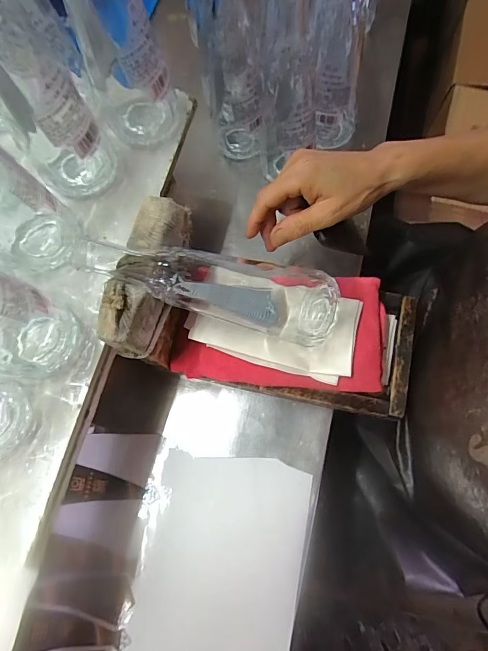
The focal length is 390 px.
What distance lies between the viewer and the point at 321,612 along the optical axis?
0.772 metres

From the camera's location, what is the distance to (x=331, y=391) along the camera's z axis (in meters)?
0.362

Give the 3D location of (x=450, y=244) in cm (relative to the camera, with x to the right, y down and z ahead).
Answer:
(27.9, -10.9, 52.4)

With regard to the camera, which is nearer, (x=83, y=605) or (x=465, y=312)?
(x=465, y=312)

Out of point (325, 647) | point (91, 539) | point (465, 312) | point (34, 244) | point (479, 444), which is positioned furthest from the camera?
point (325, 647)

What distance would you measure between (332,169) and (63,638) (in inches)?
18.94

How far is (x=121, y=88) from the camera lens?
1.041ft

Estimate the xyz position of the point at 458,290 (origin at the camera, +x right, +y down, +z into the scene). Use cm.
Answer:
(17.8, -2.9, 32.3)

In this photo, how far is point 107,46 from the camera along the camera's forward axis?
11.24 inches

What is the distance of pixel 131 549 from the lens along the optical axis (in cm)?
37.9

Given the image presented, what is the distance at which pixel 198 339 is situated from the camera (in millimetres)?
360

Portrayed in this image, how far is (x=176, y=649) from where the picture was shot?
0.348 m

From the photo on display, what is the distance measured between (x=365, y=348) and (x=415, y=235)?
0.276 m

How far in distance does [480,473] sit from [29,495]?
29.9 centimetres

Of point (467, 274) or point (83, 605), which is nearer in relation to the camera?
point (467, 274)

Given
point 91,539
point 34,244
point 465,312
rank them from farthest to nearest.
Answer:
point 91,539 → point 34,244 → point 465,312

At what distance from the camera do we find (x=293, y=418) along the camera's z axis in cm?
39.7

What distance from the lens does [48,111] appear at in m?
0.269

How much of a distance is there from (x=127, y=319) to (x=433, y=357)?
25.8cm

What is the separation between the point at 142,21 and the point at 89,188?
0.440 feet

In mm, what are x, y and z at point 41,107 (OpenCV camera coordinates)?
(-138, -148, 265)

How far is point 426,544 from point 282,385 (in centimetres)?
27.4

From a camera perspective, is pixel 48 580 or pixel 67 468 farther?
pixel 48 580
